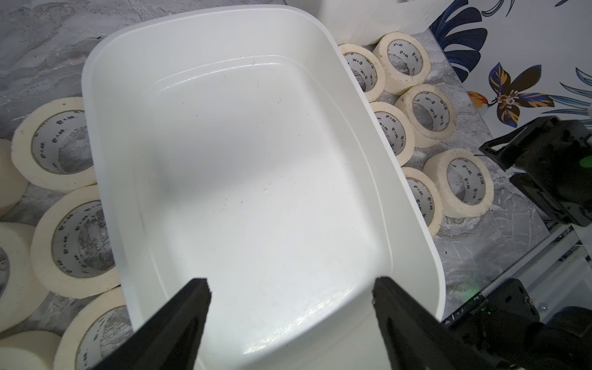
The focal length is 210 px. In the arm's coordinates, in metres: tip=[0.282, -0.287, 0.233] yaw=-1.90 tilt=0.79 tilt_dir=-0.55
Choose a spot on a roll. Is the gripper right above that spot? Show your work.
Roll: pixel (465, 166)
Spot straight below the gripper: (258, 256)
Gap right in the picture ≈ 0.372 m
Gap up in the picture ≈ 0.143 m
Picture right, in the arm's axes = (cos(yaw), sin(yaw)) = (cos(-1.90), sin(-1.90)) = (-0.323, -0.946)
Picture up, in the arm's axes = (-sin(yaw), cos(yaw)) = (0.946, -0.323)
Move = gap right × picture right + gap up × picture up = 0.372 × (-0.323, -0.946) + 0.143 × (0.946, -0.323) = (0.015, -0.398) m
New position = tip + move = (0.282, -0.287) + (0.015, -0.398) = (0.297, -0.685) m
Length of the move = √(0.015² + (-0.398)²) = 0.398 m
Lined up (within 0.02 m)? 0.398 ≥ 0.02, so no
